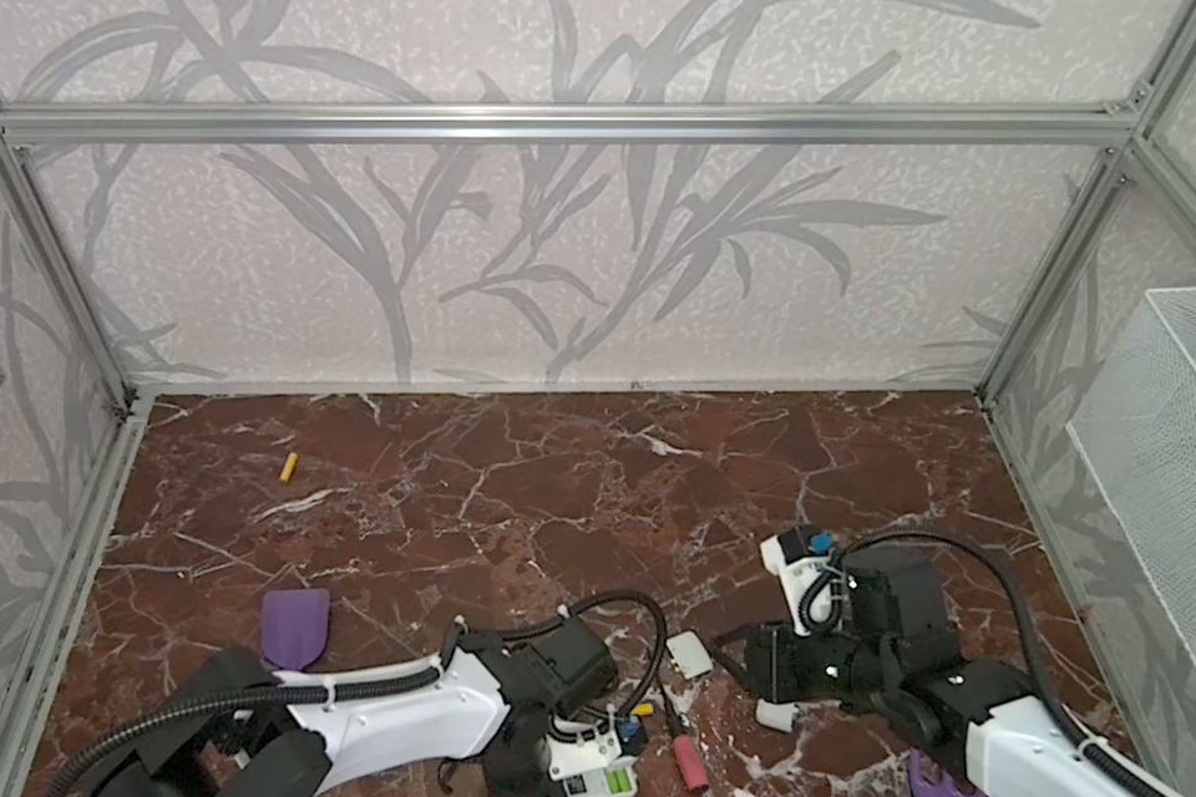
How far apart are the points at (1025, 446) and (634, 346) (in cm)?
54.2
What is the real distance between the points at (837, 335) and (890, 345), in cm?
7.9
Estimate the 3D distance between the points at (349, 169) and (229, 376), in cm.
38.3
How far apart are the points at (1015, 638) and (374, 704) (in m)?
0.791
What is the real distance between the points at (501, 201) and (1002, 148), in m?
0.566
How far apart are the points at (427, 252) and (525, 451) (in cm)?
27.9
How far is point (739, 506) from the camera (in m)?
1.126
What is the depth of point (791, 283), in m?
1.173
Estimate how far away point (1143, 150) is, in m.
0.962
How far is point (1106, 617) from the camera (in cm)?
106.9
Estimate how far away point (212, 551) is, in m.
1.087
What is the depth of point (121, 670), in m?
0.983
